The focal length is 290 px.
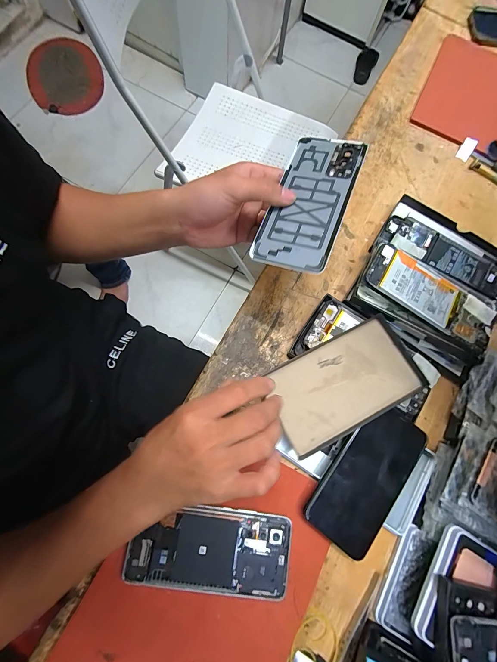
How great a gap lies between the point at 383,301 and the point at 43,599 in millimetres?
437

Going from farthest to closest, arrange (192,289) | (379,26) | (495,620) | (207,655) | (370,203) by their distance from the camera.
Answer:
(379,26)
(192,289)
(370,203)
(207,655)
(495,620)

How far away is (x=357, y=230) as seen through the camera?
1.390 ft

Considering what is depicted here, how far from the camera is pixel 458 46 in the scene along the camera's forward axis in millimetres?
538

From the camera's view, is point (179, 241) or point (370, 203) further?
point (370, 203)

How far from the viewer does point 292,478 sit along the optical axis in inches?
12.95

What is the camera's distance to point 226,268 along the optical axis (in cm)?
115.2

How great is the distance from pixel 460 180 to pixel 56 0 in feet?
5.547

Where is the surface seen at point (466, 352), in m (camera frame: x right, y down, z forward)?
(0.263, 0.026, 0.349)

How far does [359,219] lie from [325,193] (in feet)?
0.556

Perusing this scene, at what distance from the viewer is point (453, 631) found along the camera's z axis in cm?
24.2

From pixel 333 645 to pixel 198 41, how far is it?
162.5 cm

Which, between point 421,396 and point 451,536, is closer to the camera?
point 451,536

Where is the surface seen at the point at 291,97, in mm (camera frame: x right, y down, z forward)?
(220, -1195, 1484)

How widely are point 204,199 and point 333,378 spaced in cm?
24.0

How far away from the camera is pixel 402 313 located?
0.357 meters

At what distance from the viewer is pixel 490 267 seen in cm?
40.3

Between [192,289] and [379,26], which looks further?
[379,26]

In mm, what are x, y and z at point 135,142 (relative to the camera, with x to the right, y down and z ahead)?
(-493, -819, 1259)

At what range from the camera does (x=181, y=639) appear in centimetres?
28.0

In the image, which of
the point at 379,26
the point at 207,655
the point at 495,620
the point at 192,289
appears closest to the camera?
the point at 495,620

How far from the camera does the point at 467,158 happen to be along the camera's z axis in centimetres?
47.7

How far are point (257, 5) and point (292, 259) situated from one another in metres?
1.718
